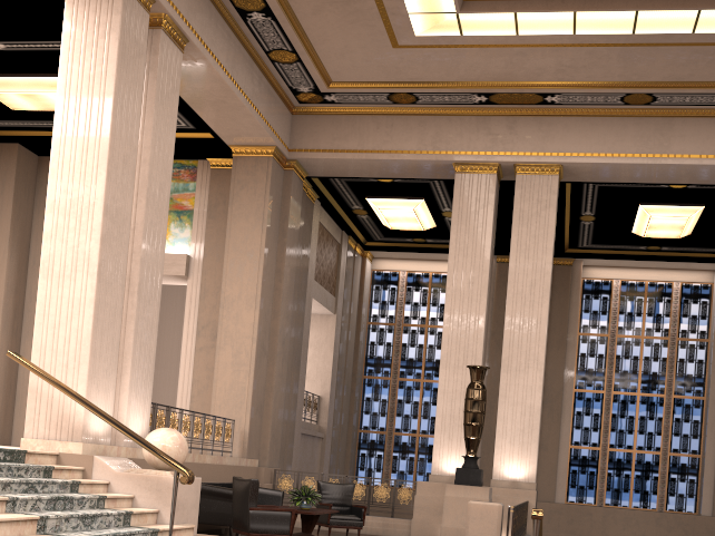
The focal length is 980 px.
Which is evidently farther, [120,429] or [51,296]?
[51,296]

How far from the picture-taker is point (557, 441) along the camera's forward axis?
22.3m

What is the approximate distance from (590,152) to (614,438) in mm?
8699

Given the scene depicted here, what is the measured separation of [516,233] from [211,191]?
5.45 meters

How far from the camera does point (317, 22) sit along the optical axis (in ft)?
48.2

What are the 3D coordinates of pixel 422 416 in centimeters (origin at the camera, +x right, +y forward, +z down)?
(159, 2363, 357)

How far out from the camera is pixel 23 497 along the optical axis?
8127 mm

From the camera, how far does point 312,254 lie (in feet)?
64.8

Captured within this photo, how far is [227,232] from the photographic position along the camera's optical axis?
55.6 feet

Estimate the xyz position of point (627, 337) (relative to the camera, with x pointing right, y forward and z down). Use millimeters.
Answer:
(6331, 23062, 1611)

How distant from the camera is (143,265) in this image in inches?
475

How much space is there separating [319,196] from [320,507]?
6.99 metres

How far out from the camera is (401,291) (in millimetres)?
24391

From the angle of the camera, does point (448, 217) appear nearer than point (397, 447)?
Yes

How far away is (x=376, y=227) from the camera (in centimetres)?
2246

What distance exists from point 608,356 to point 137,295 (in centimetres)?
1413

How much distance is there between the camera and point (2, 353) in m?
17.5

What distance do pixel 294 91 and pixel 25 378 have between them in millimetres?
7068

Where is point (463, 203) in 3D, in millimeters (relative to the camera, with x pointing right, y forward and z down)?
(1790, 16935, -1059)

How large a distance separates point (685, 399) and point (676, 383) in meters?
0.41

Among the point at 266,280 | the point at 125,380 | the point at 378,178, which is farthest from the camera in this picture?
the point at 378,178

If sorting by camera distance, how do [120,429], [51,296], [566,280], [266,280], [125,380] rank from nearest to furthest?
[120,429] → [51,296] → [125,380] → [266,280] → [566,280]

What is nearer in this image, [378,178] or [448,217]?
[378,178]
